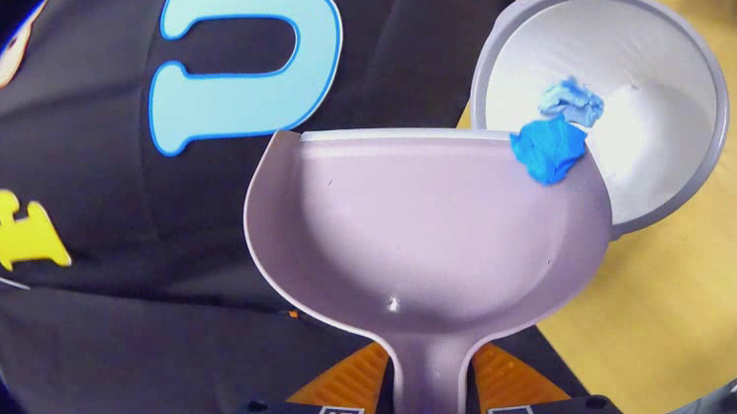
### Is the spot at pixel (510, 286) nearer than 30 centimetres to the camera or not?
Yes

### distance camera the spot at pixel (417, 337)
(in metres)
Approx. 0.110 metres

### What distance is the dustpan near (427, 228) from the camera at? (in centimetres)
Approx. 15.8 centimetres

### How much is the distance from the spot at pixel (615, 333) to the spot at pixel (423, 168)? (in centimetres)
Approx. 19.7 centimetres

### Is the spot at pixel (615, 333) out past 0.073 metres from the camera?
Yes

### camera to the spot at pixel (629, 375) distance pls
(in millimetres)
Approx. 141 millimetres

